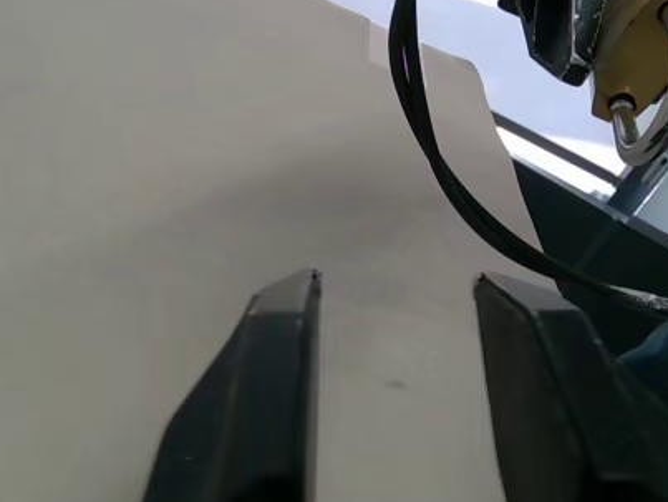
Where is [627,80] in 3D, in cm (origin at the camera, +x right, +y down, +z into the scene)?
(4.9, -2.9, 10.9)

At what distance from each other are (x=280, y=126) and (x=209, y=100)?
0.046m

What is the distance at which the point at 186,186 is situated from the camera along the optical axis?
0.320 metres

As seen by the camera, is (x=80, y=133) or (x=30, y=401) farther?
(x=80, y=133)

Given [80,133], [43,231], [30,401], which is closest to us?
[30,401]

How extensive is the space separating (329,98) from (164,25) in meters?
0.126

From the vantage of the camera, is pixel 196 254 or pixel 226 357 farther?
pixel 196 254

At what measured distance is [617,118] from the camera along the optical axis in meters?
0.114

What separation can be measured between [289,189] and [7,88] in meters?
0.149

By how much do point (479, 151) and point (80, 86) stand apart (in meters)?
0.298

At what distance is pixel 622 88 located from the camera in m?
0.111

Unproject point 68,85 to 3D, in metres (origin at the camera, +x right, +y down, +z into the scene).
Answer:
(-0.142, -0.089, 0.351)

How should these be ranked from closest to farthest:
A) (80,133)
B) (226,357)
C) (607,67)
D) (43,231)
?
(226,357) → (607,67) → (43,231) → (80,133)

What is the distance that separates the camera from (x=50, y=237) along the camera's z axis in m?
0.257

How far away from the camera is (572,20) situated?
0.114 metres

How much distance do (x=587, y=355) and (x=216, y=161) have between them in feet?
0.973

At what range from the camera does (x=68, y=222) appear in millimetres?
267

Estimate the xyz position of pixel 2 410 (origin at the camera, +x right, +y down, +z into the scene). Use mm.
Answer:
(-99, 47, 194)

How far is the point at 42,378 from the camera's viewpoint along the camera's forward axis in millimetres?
207

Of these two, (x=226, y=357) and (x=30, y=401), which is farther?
(x=30, y=401)

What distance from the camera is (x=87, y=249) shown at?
259 millimetres

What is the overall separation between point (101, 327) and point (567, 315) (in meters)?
0.189

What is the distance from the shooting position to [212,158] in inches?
13.75
